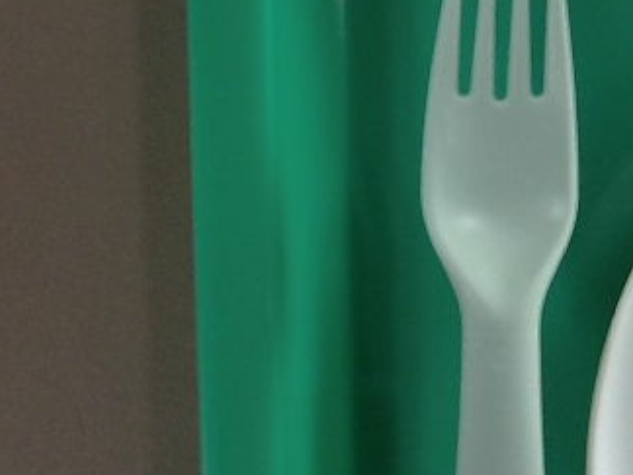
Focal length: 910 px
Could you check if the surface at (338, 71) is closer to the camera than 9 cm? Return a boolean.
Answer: false
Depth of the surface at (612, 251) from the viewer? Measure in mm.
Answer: 179
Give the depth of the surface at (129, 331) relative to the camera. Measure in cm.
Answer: 20.3
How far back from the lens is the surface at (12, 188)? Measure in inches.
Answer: 7.9
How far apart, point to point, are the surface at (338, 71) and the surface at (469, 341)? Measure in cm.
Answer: 6.1
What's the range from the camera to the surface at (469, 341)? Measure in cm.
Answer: 14.9
